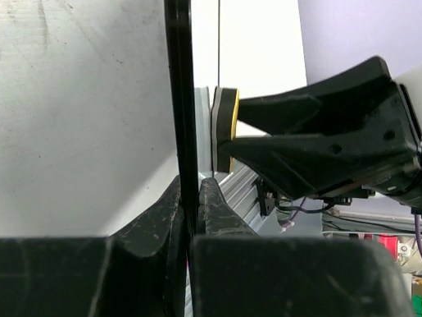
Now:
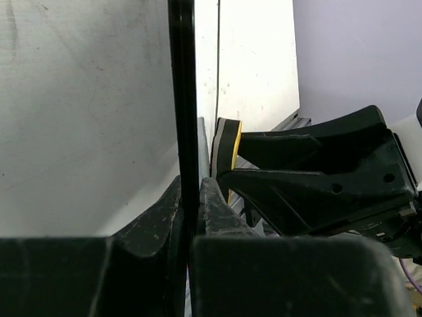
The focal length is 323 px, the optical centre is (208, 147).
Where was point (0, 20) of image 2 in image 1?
[33, 18]
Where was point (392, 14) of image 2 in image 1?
[395, 4]
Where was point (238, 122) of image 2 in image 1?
moved
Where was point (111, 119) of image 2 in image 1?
[131, 108]
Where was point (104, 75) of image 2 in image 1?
[123, 68]
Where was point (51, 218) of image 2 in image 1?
[81, 198]
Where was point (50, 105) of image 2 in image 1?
[77, 94]
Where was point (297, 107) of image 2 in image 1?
hidden
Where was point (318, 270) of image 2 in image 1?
on the gripper
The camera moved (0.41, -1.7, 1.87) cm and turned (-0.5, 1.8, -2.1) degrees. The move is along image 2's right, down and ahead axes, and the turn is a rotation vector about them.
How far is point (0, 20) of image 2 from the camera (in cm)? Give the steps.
Same point in image 1: (33, 18)
Lens distortion: small
Without the rotation = (33, 18) rotated by (0.5, -1.8, 2.1) degrees = (24, 6)
Shift in x = 24 - 0 = 24 px
Pixels from centre = 24 - 208 = -184 px
Depth = (focal length * move right - pixels from centre * move ahead) / shift = (323 * 0.41 - (-184) * 1.87) / 24 = (132.43 - (-344.08)) / 24 = 476.51 / 24 = 19.9 cm
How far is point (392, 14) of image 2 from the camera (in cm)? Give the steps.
Same point in image 1: (395, 4)
Lens distortion: small
Without the rotation = (395, 4) rotated by (0.5, -1.8, 2.1) degrees = (387, 10)
Shift in x = 387 - 392 = -5 px, too small to triangulate
Estimated depth: about 64.6 cm
